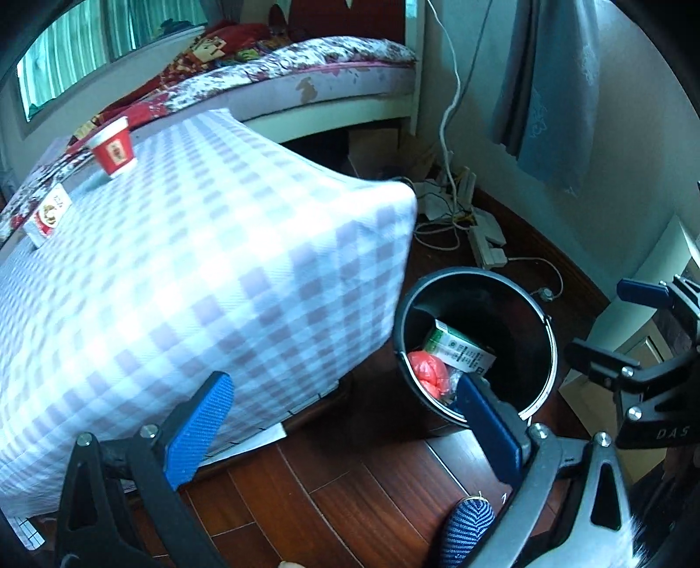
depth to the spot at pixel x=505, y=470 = 61 millimetres
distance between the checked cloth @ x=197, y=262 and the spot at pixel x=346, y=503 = 474 millimetres
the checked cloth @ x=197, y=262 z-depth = 124 millimetres
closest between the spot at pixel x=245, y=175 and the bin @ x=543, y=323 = the spot at pixel x=245, y=175
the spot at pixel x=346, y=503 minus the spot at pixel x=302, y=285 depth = 225 millimetres
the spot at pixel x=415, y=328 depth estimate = 442 millimetres
